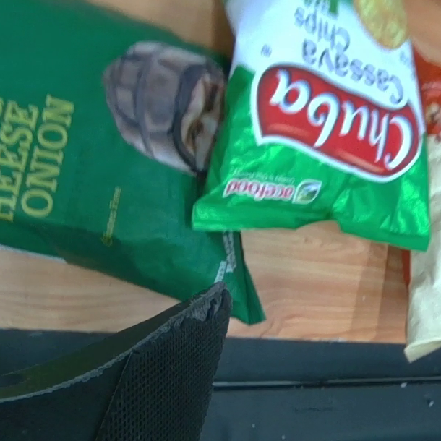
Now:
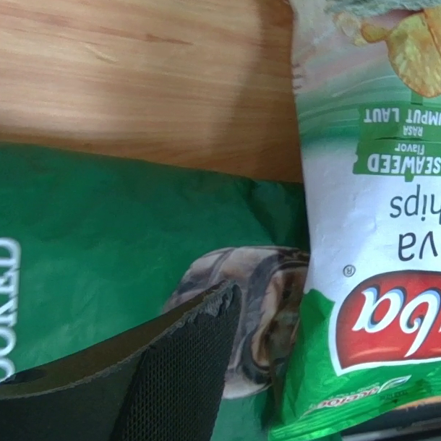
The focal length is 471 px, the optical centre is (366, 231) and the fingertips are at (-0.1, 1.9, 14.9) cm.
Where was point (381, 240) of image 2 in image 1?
[290, 39]
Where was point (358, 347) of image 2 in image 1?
[275, 119]
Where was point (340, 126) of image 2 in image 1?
out of view
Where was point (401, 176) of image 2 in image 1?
out of view
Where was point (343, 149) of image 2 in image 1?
out of view
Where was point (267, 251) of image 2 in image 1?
[198, 58]
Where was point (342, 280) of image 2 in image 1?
[260, 58]
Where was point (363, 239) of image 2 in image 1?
[276, 32]
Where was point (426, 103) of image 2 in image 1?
out of view
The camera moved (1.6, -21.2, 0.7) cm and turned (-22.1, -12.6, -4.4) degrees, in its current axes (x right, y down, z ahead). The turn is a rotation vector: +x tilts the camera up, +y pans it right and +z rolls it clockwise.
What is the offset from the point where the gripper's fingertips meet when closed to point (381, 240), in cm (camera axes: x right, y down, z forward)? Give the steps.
Match in image 1: (290, 39)
Lens distortion: small
Corrected for the turn = (290, 39) rotated by (22.1, 12.6, 4.4) degrees = (416, -228)
Parallax in y = -228 - 240 = -468 px
Pixels from centre = -228 - 231 = -459 px
Depth = (focal length × move down - pixels from centre × move ahead) / parallax = (471 × (-21.2) - (-459) × 0.7) / (-468) = (-9985.2 - (-321.3)) / (-468) = -9663.9 / (-468) = 20.6 cm
Right of the camera = (x - centre x) × depth / focal length = (381 - 366) × 20.6 / 471 = 0.7 cm
Down from the camera = (y - centre y) × depth / focal length = (240 - 231) × 20.6 / 471 = 0.4 cm
Offset = (right, down, depth) - fingertips = (0.7, 0.4, 20.6) - (-0.1, 1.9, 14.9) = (0.8, -1.5, 5.7) cm
Between the fingers? no
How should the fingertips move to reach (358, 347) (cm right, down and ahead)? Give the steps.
Match in image 1: (275, 119)
Lens distortion: small
Corrected for the turn = (275, 119) rotated by (22.1, 12.6, 4.4) degrees = (392, -105)
Parallax in y = -105 - 347 = -452 px
Pixels from centre = -105 - 231 = -336 px
Depth = (focal length × move down - pixels from centre × move ahead) / parallax = (471 × (-21.2) - (-336) × 0.7) / (-452) = (-9985.2 - (-235.2)) / (-452) = -9750 / (-452) = 21.6 cm
Right of the camera = (x - centre x) × depth / focal length = (358 - 366) × 21.6 / 471 = -0.4 cm
Down from the camera = (y - centre y) × depth / focal length = (347 - 231) × 21.6 / 471 = 5.3 cm
Offset = (right, down, depth) - fingertips = (-0.4, 5.3, 21.6) - (-0.1, 1.9, 14.9) = (-0.3, 3.4, 6.7) cm
Between the fingers? no
